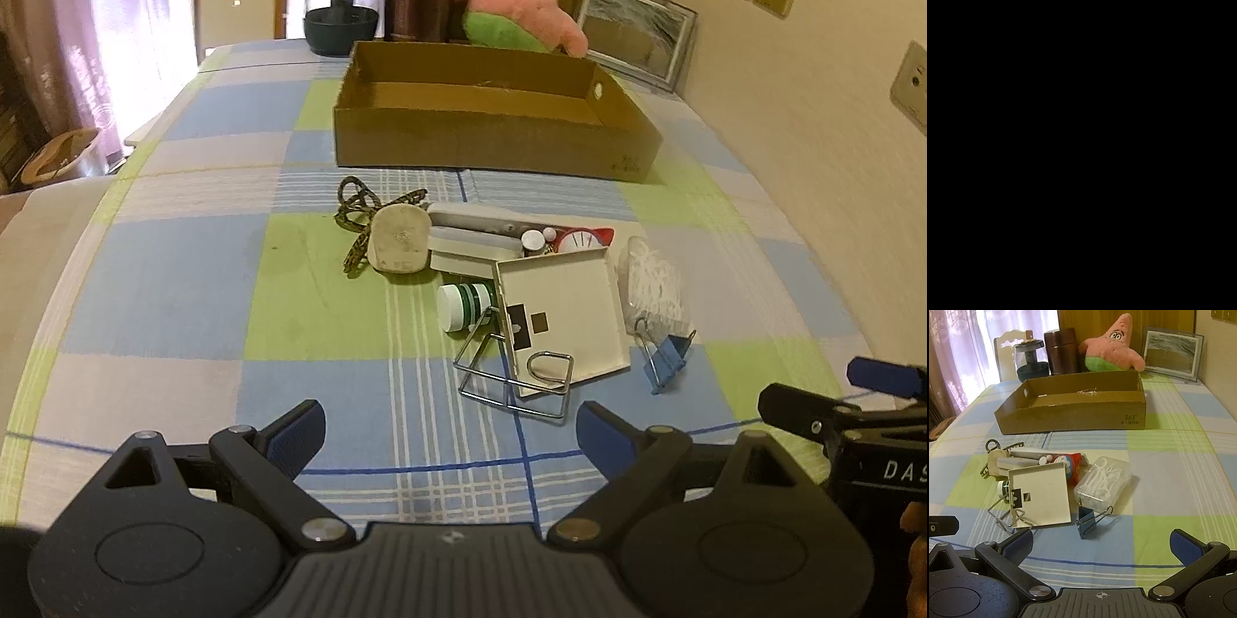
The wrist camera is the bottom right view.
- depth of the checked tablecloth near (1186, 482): 30.9 centimetres
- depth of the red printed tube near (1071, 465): 31.6 centimetres
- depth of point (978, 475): 39.3 centimetres
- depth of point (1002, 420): 46.0 centimetres
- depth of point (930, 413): 189.7 centimetres
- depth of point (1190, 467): 33.2 centimetres
